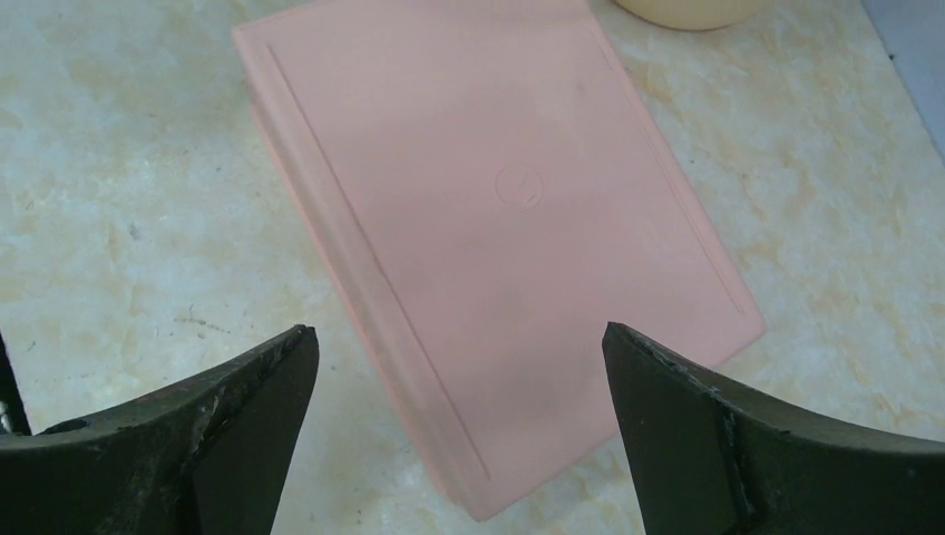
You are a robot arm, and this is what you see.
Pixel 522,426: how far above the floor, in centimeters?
8.4
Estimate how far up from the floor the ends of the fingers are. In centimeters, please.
16.3
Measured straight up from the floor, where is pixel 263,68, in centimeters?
8.5
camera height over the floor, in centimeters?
31.1
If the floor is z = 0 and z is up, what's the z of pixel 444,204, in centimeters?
8.4
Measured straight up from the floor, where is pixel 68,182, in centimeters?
0.0
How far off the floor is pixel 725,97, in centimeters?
0.0
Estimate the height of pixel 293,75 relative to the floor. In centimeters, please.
8.4
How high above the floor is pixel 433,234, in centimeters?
8.4
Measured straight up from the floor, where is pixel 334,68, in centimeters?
8.4
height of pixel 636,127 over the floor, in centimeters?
8.3
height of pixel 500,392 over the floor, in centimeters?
8.4
